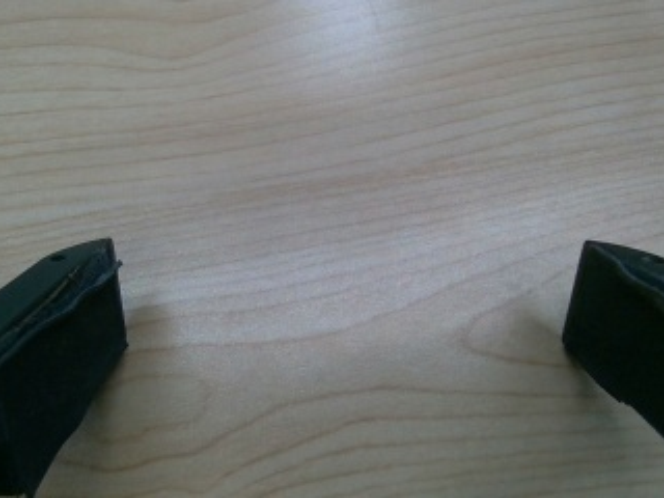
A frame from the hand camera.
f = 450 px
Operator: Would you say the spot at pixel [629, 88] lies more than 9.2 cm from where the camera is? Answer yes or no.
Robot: Yes
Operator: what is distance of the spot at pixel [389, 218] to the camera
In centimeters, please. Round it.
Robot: 11
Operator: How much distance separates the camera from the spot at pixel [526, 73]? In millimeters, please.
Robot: 134
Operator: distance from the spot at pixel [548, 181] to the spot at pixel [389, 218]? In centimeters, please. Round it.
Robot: 4
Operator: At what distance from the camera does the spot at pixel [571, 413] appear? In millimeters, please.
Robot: 96
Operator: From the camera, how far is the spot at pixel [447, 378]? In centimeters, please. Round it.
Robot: 10
